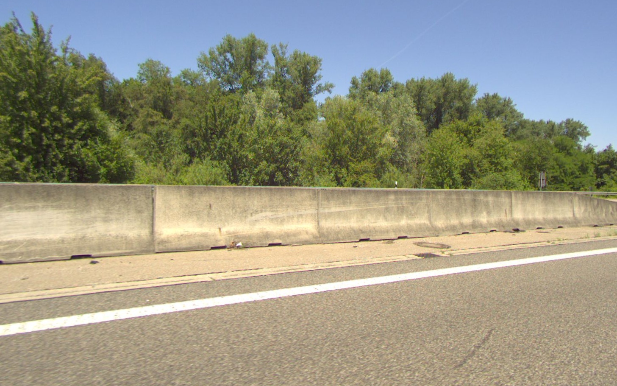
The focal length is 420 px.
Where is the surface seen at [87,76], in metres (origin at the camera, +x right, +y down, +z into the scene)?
(-13.57, -6.84, 25.11)

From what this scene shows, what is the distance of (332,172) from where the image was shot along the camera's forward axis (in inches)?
1516

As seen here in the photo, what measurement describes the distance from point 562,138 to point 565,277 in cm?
7450

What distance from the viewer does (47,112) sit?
2626cm

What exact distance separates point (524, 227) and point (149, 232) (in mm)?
10606

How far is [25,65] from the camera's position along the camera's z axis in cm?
2293

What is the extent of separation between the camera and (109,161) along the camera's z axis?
81.8 feet

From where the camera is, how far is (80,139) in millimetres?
24392

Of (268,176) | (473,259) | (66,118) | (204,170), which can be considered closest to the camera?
(473,259)

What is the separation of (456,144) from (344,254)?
38.1 metres

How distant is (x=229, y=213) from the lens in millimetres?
8213

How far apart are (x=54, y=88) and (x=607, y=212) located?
28.0 m

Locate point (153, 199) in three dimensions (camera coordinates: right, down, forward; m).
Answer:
(-2.79, 0.12, 7.46)

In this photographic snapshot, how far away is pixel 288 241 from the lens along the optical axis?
8706mm

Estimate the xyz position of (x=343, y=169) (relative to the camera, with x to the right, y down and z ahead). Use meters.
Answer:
(3.09, -2.10, 37.68)

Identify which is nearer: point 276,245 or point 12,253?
point 12,253

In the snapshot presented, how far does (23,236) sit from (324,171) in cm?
3245

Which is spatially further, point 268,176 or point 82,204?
point 268,176

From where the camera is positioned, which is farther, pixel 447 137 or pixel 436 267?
pixel 447 137

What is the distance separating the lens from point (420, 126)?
5299 cm

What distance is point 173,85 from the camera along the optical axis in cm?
7476

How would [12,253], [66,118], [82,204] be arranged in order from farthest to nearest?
[66,118], [82,204], [12,253]

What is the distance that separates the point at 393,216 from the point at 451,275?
13.3 ft
